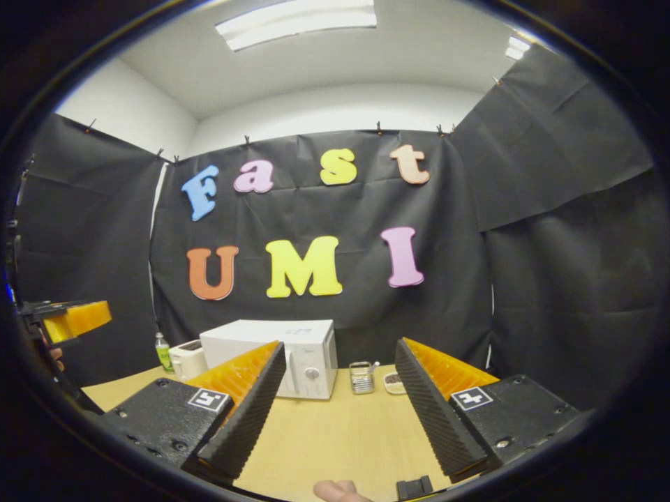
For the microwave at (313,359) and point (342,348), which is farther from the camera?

point (342,348)

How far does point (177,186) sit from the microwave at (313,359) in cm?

129.5

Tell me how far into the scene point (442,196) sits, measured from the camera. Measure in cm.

101.0

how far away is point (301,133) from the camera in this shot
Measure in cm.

122.2

